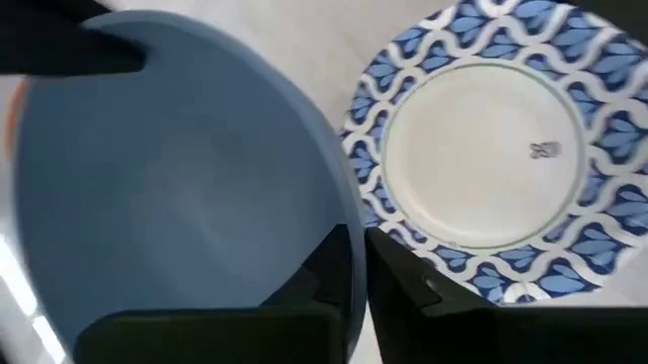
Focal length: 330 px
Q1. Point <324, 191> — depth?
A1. 0.115 meters.

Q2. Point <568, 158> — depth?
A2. 0.185 meters.

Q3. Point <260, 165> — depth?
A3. 0.131 meters.

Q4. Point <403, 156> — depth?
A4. 0.223 meters.

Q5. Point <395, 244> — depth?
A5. 0.090 meters.

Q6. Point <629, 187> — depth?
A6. 0.164 meters.

